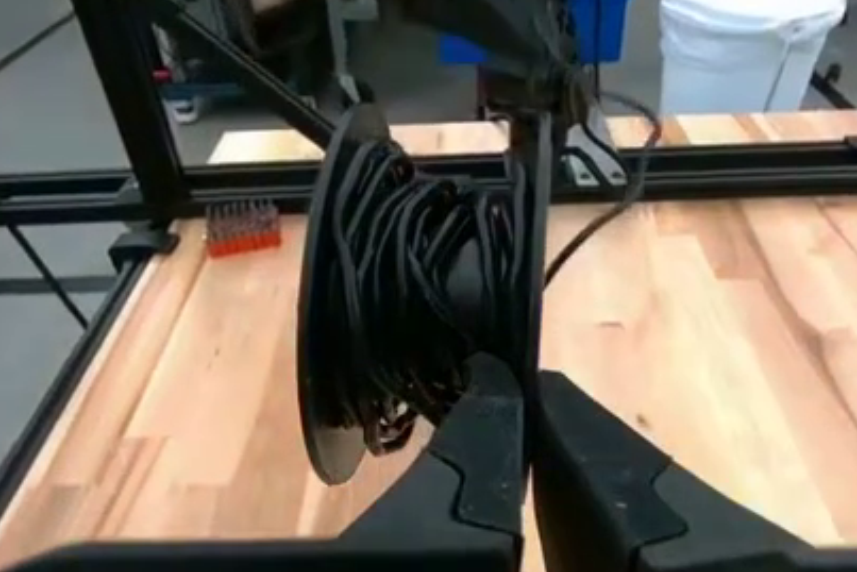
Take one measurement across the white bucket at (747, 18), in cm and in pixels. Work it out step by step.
Actual size ≈ 37.2 cm
Edges: (662, 39), (824, 39)
Size in pixels = 824 - 662 = 162 px
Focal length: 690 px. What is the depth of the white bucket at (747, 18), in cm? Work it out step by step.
Depth = focal length · actual size / size in pixels = 690 · 37.2 / 162 = 158.4 cm
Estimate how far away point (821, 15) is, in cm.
156.8
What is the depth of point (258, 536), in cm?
39.9
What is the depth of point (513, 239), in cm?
10.9
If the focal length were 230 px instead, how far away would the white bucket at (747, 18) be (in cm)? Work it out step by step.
Depth = focal length · actual size / size in pixels = 230 · 37.2 / 162 = 52.8 cm
